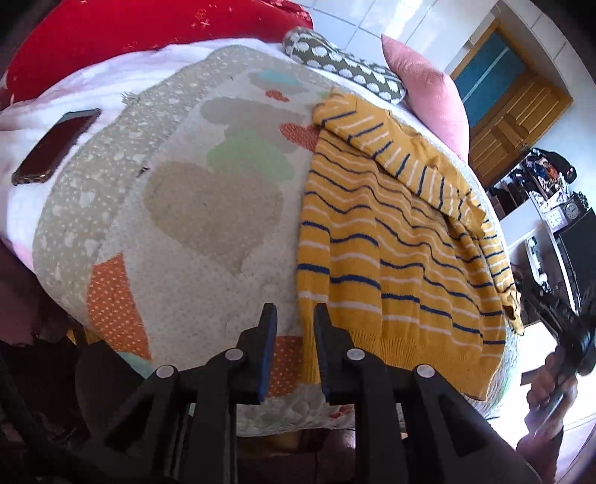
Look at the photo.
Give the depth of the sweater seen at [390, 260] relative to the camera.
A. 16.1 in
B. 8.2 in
B
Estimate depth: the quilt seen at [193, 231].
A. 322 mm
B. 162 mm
B
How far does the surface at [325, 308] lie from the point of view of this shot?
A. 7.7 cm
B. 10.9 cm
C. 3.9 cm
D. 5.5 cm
B
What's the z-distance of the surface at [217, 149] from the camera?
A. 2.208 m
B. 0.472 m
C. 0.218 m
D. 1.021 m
C
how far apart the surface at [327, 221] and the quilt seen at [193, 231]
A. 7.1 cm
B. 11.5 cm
B
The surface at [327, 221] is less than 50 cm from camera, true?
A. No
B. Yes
B
